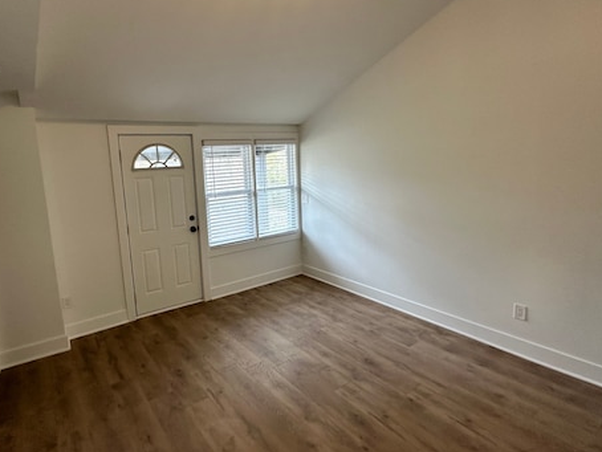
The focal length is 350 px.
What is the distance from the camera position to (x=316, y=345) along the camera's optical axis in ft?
10.2

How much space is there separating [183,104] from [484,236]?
294 centimetres

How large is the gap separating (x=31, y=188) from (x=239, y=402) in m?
2.36

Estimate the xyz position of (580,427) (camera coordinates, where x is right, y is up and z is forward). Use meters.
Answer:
(1.59, -1.16, 2.30)

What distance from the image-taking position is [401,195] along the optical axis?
3.63 metres

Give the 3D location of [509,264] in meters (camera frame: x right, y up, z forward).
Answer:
(1.61, -0.29, 3.00)

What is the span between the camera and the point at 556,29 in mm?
2505

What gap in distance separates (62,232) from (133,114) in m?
1.31

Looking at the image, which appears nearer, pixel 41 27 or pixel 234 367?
pixel 41 27

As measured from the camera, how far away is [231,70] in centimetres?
293

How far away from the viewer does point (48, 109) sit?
2.66 m

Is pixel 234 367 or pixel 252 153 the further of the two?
pixel 252 153

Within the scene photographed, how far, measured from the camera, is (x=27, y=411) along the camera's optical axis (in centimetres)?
218

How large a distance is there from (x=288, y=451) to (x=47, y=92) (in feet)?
10.00

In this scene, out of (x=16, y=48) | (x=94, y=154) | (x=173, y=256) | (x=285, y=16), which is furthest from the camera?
(x=173, y=256)

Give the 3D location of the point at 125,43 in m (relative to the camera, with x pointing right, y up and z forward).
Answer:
(-1.22, 1.27, 2.21)

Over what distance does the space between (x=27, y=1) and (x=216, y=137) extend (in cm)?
263

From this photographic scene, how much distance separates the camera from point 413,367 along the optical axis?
284 cm

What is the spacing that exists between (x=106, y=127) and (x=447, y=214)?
3.30m

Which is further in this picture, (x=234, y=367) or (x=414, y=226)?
(x=414, y=226)

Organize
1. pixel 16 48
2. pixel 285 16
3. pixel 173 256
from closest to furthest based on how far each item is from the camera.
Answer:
pixel 16 48 < pixel 285 16 < pixel 173 256

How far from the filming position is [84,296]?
10.4 feet

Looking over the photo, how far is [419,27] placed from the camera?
317 cm
